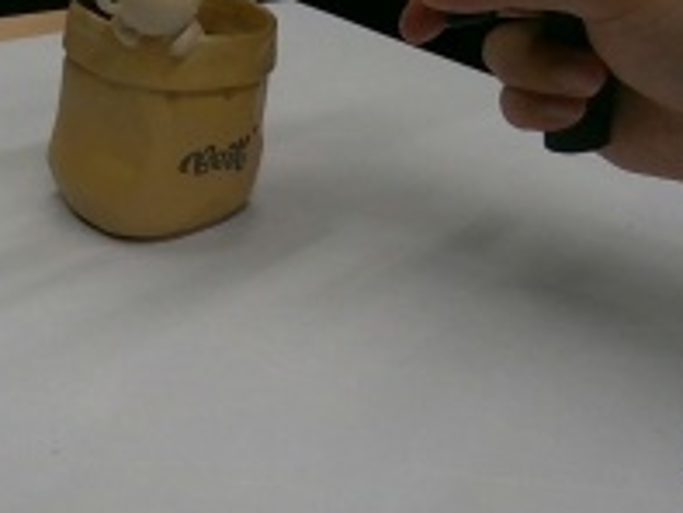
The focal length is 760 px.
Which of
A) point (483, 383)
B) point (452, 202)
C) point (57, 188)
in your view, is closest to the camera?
point (483, 383)

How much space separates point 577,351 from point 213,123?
0.156 m

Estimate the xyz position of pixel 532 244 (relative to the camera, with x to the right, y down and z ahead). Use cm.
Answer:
(8.3, -0.5, 34.9)

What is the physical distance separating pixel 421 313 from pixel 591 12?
113 millimetres

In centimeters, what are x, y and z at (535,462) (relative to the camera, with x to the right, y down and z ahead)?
(5.7, 6.2, 22.9)

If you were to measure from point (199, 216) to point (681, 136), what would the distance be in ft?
0.566

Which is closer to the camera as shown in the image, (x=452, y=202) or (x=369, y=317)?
(x=369, y=317)

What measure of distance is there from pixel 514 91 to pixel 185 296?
0.472 ft

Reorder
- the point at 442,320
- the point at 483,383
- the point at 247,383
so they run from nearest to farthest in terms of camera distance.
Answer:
the point at 247,383 → the point at 483,383 → the point at 442,320

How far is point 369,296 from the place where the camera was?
28.5 cm

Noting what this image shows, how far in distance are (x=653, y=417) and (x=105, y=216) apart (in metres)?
0.203

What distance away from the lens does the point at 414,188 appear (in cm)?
37.3

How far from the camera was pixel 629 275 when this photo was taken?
0.343 m

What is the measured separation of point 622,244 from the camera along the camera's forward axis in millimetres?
367

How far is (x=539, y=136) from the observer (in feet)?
1.533

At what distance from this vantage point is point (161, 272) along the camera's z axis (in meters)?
0.269

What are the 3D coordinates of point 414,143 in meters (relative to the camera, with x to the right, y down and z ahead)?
(0.038, -0.061, 0.421)

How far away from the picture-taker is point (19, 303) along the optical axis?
237mm

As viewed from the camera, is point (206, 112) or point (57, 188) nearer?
point (206, 112)

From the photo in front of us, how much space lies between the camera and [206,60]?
0.255m

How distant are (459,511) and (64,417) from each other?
11.2 cm

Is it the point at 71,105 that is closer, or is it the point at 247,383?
the point at 247,383

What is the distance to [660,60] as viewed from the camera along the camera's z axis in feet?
0.812
